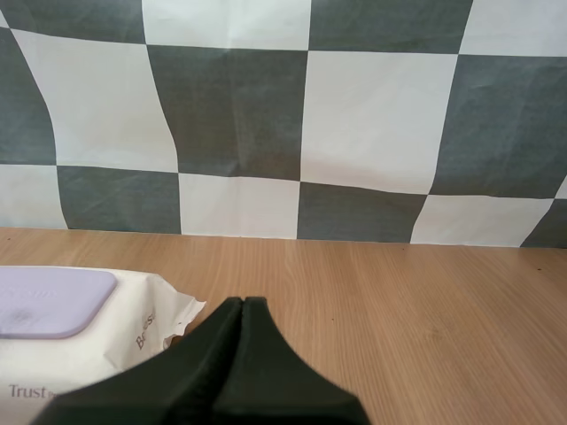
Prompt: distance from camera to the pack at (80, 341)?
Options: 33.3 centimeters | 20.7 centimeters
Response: 20.7 centimeters

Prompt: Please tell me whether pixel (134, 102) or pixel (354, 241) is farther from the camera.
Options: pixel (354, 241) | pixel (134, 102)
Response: pixel (354, 241)

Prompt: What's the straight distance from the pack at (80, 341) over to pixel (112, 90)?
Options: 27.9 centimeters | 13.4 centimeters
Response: 27.9 centimeters

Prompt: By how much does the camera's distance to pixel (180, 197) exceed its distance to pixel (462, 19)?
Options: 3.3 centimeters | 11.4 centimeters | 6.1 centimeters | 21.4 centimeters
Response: 11.4 centimeters

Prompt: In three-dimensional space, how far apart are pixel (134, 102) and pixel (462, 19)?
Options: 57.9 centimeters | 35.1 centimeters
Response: 35.1 centimeters

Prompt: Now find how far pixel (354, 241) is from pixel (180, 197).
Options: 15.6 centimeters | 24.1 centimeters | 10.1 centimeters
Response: 24.1 centimeters

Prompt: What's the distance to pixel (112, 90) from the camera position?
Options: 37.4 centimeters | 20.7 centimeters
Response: 37.4 centimeters

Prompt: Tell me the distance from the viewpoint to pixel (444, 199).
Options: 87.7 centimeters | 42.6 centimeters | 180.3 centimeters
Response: 42.6 centimeters

